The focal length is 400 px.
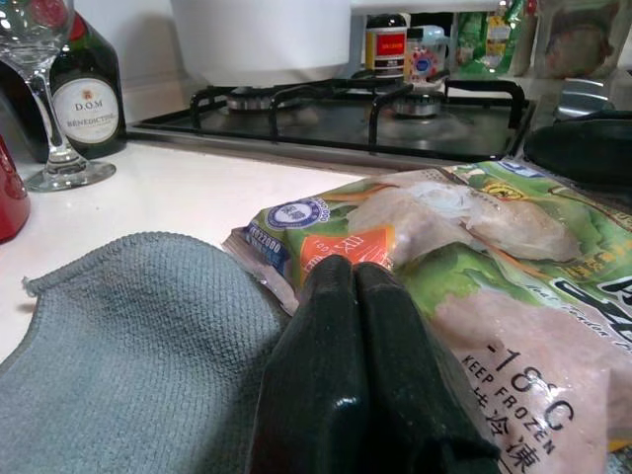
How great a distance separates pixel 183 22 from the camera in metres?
0.396

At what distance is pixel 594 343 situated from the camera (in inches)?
3.39

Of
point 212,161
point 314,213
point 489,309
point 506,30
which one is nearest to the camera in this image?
point 489,309

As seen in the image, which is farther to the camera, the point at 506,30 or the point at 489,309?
the point at 506,30

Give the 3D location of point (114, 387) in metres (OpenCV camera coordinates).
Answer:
(-0.055, 0.040, 0.106)

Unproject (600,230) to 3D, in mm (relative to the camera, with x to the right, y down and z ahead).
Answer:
(99, -3, 139)

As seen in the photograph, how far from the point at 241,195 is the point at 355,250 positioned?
6.63 inches

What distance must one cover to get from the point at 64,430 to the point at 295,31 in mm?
382

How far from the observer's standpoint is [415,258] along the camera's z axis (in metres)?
0.117

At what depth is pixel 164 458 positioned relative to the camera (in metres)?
0.089

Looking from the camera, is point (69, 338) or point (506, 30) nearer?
point (69, 338)

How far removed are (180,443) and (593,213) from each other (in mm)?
156

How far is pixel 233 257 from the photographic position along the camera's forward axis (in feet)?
0.482

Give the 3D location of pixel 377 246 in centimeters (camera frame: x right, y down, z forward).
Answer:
(1.8, 0.3, 12.4)

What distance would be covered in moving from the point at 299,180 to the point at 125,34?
35.8 centimetres

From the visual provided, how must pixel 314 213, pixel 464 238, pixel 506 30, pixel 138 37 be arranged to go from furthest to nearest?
pixel 506 30, pixel 138 37, pixel 314 213, pixel 464 238

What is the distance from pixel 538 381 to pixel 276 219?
9.8cm

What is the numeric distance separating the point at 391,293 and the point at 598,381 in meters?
0.043

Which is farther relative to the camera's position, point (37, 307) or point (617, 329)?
point (37, 307)

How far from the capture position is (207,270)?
11.8cm

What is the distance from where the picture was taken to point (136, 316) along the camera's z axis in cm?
11.6

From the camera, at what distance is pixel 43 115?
12.05 inches

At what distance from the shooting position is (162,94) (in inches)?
21.28
